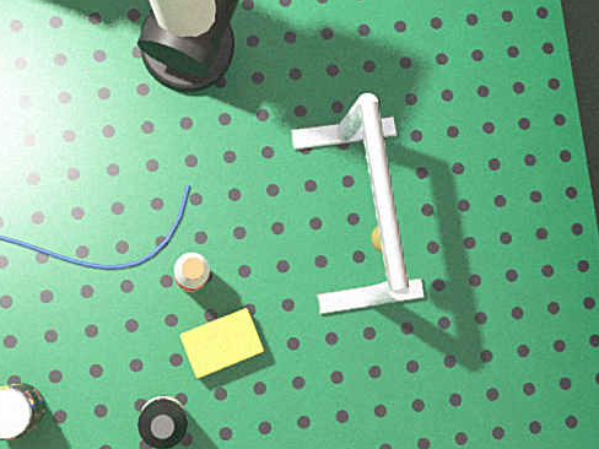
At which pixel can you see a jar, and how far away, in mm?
(11,411), 1348 mm

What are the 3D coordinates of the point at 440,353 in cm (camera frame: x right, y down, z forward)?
(21.2, 19.5, 156.5)

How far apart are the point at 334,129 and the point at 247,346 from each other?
1.160ft

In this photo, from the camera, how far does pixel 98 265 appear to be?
151.3 centimetres

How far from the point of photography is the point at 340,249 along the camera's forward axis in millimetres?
1565

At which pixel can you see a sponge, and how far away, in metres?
[221, 342], 1.487 metres

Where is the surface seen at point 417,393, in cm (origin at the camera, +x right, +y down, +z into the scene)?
(17.7, 25.3, 155.4)

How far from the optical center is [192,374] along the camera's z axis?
1.52 metres

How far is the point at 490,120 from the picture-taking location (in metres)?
1.62

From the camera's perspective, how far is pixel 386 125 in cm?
158.4

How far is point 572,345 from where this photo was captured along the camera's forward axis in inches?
62.69

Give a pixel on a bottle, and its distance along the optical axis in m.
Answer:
(162, 422), 1.355 m

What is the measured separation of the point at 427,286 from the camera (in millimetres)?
1575

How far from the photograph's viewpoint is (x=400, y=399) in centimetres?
155.0
